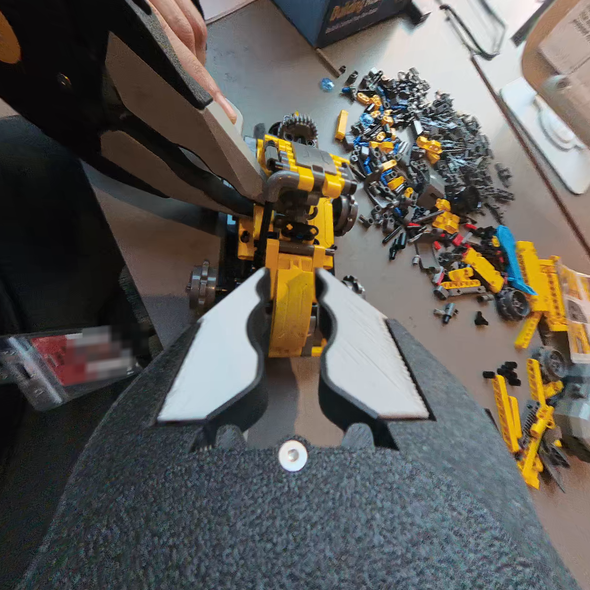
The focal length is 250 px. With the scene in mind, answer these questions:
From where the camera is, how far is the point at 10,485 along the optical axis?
196 mm

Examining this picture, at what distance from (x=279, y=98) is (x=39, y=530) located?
1.436 ft

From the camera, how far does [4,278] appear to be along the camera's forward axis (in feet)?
0.74

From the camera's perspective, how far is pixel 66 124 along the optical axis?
13.3 centimetres

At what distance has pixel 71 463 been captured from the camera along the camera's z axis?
21.2 centimetres

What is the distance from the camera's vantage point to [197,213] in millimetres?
207

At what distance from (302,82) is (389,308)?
26.9 centimetres

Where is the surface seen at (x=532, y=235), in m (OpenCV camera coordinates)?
(0.334, -0.084, 0.354)

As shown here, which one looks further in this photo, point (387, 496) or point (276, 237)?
point (276, 237)

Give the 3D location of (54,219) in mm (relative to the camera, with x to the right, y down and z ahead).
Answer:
(-254, -81, 261)

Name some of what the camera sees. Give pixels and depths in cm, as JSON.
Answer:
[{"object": "dark blue box", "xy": [344, 17], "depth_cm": 29.0}, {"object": "yellow-and-grey plastic brick vehicle model", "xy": [296, 223], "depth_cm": 15.2}, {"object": "cardboard box", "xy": [570, 46], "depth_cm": 31.0}]

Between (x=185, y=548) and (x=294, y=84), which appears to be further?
(x=294, y=84)

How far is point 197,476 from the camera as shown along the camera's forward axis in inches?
1.89

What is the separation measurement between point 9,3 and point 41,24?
11mm

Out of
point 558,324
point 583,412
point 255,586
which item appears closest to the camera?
point 255,586

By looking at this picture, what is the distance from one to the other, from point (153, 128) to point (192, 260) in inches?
3.54

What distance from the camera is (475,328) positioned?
0.28m

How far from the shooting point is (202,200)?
0.16 meters
